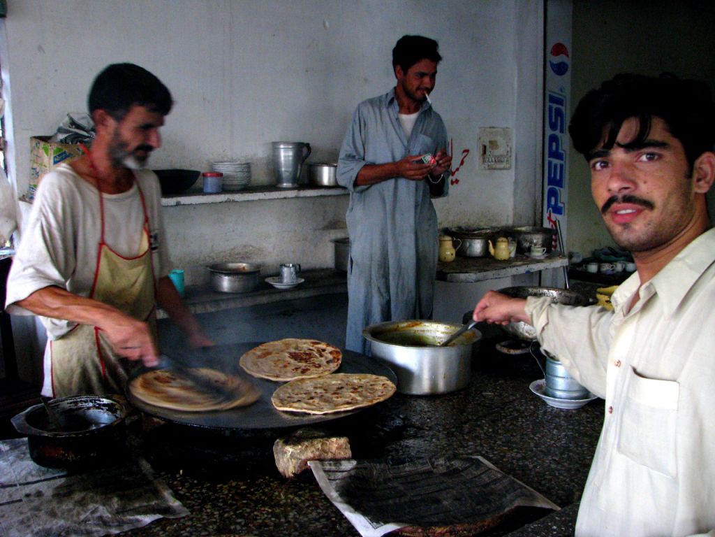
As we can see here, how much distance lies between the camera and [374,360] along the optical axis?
2443mm

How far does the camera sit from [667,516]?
4.12 feet

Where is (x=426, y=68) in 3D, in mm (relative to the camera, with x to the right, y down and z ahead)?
(394, -1142, 3850)

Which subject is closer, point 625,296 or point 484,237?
point 625,296

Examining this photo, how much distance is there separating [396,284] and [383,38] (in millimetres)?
2098

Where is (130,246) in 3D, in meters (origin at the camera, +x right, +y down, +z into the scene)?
(-0.79, -0.08, 2.35)

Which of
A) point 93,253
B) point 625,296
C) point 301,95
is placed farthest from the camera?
point 301,95

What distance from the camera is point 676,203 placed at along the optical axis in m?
1.35

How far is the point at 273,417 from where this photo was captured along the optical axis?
2.01m

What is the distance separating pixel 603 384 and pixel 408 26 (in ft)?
13.4

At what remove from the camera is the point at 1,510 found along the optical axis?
1604mm

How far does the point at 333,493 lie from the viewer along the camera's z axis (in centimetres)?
167

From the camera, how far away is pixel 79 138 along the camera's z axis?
11.9ft

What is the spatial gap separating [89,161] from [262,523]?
1367 mm

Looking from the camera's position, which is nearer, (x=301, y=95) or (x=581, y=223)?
(x=301, y=95)

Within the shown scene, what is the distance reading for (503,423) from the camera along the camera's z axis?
2.18 meters

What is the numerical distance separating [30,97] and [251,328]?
2.04 meters

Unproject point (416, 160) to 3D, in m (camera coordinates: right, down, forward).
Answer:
(0.34, -0.61, 3.83)

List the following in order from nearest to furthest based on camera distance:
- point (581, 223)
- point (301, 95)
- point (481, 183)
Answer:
1. point (301, 95)
2. point (481, 183)
3. point (581, 223)

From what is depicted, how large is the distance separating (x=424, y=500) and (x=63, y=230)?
1393mm

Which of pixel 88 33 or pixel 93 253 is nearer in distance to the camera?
pixel 93 253

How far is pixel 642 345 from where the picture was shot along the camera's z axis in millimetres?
1334

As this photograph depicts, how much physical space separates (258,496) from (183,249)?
297 centimetres
